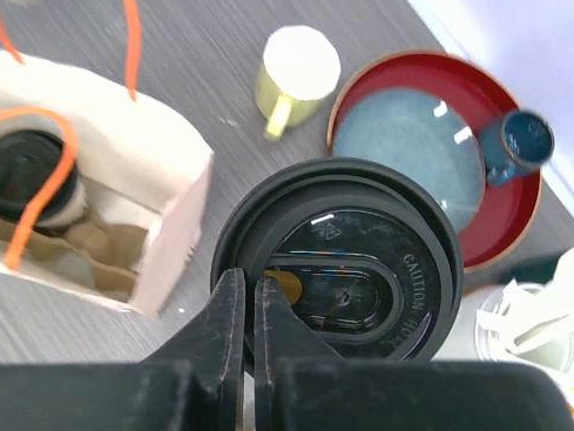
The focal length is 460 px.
<question>Depth comparison between the point at (x=379, y=93) and the point at (x=134, y=336): which is farther?</question>
<answer>the point at (x=379, y=93)</answer>
<question>Depth comparison between the point at (x=82, y=324) and the point at (x=514, y=87): which is farther?</question>
<answer>the point at (x=514, y=87)</answer>
<question>Depth comparison between the point at (x=393, y=308) and the point at (x=471, y=13): which is farther?</question>
<answer>the point at (x=471, y=13)</answer>
<question>depth of the point at (x=443, y=58)</question>
<answer>64.2 centimeters</answer>
<question>Determine the distance from the point at (x=82, y=324) to the point at (x=443, y=58).</question>
<answer>57.2 centimeters</answer>
<question>I'd like to know the distance between the point at (x=134, y=336) and the point at (x=514, y=87).</question>
<answer>61.3 centimeters</answer>
